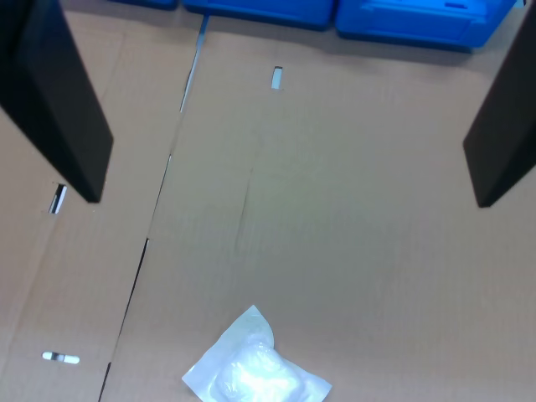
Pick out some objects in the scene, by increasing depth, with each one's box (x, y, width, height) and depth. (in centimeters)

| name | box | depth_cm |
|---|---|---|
| white plastic package | [183, 306, 148, 96] | 35.2 |
| blue plastic bin | [336, 0, 180, 48] | 48.9 |

